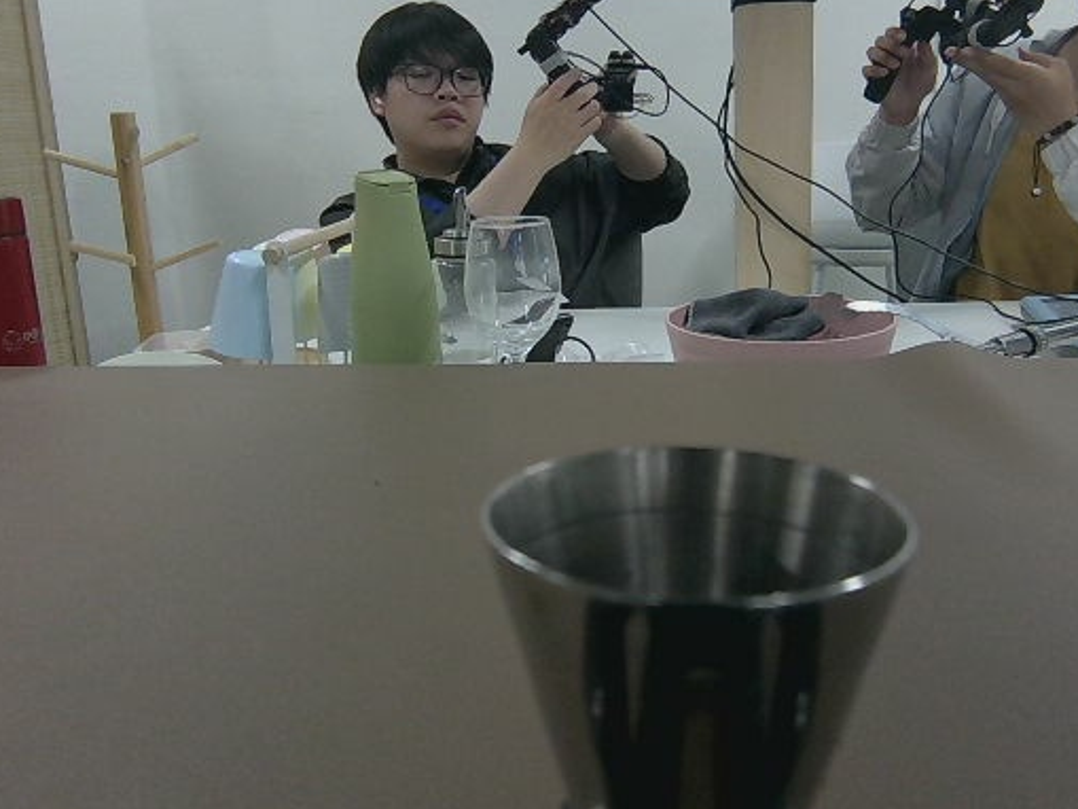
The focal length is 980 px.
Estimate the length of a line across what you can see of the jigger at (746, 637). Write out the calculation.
Physical span ≈ 6.1 cm
Edge pixels: (519, 637), (875, 637)
Apparent span = 875 - 519 = 356 px
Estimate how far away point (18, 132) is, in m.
1.778
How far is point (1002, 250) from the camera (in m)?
1.469
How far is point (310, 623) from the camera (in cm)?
35.5
